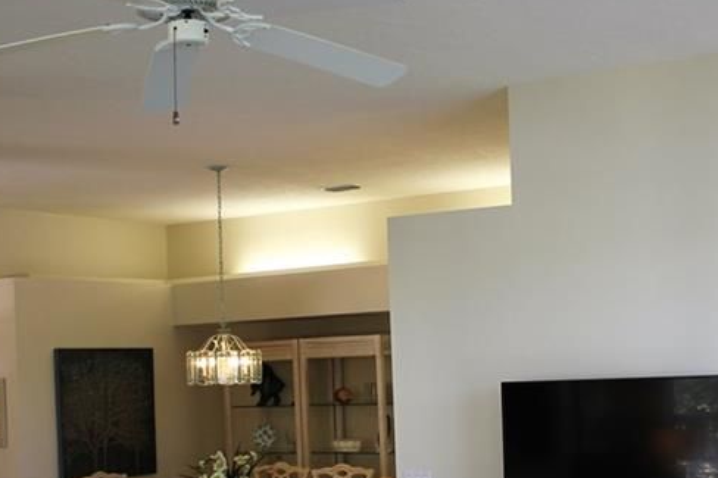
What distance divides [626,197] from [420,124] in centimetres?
152

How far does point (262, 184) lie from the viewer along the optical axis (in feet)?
28.4

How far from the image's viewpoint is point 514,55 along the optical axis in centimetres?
535

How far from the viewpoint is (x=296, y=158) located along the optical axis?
7.71m

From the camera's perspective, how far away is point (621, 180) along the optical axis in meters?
5.62

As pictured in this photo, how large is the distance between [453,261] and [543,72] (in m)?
1.00

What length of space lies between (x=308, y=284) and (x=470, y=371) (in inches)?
141

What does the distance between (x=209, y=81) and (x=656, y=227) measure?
208cm

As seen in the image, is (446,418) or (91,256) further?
(91,256)

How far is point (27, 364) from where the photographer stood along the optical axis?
8.87 metres

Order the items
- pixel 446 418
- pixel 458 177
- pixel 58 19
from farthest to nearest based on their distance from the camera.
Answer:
pixel 458 177 → pixel 446 418 → pixel 58 19

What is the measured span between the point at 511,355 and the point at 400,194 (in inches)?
143

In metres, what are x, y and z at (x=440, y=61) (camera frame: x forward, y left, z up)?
(5.42, -0.35, 0.75)

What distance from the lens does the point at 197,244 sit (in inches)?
412

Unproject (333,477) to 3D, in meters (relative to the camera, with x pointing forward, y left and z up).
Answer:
(8.69, 0.18, -1.66)

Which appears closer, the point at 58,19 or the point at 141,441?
the point at 58,19

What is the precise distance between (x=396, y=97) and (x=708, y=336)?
189 cm

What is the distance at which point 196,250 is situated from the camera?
10471 millimetres

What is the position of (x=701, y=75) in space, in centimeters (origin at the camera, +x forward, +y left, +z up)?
(544, -148, 71)

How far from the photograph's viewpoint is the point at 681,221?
5.46 metres

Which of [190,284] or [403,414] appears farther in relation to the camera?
[190,284]

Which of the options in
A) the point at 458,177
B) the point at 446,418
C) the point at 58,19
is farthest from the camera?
the point at 458,177

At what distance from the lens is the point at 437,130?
6966 millimetres
